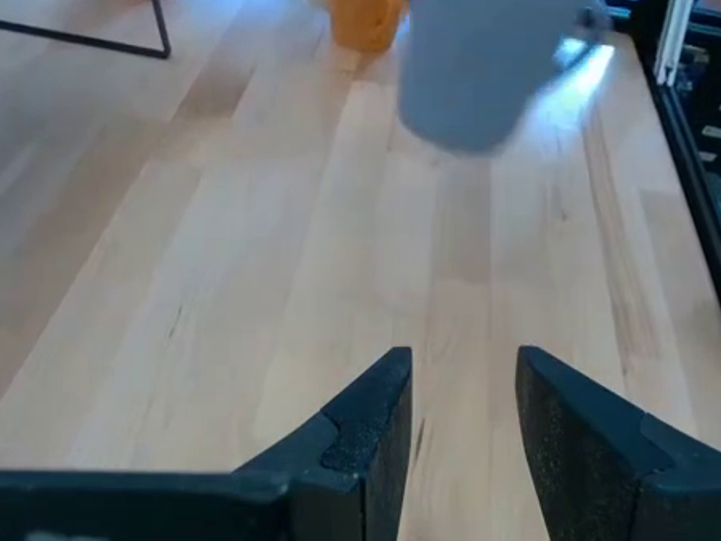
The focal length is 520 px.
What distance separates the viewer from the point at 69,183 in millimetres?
418

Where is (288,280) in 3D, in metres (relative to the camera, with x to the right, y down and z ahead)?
(-0.050, 0.007, 0.377)

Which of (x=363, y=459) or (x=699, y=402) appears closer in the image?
(x=363, y=459)

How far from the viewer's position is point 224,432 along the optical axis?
0.309 m

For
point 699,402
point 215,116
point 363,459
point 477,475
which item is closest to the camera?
point 363,459

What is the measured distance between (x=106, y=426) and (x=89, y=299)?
0.301ft

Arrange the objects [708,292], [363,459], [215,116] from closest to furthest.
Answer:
[363,459] < [708,292] < [215,116]

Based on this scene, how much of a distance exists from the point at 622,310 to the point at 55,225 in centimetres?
42.4

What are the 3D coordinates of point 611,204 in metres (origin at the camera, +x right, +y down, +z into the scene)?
(0.229, -0.060, 0.454)

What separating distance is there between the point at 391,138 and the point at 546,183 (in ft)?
0.491

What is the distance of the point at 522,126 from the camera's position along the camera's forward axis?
0.513m

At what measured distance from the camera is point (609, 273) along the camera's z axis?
1.322 ft

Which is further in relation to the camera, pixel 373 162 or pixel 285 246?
pixel 373 162

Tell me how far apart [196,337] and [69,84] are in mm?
299

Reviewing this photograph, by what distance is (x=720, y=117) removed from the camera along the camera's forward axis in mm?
711

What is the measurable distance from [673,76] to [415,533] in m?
0.600

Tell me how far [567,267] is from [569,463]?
0.358 m

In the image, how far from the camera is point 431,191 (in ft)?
1.454

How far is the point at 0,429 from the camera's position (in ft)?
0.996

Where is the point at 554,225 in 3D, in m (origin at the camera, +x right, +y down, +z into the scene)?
(0.167, -0.038, 0.431)

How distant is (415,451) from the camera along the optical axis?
308mm

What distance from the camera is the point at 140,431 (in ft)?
1.006

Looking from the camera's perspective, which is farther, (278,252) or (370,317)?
(278,252)
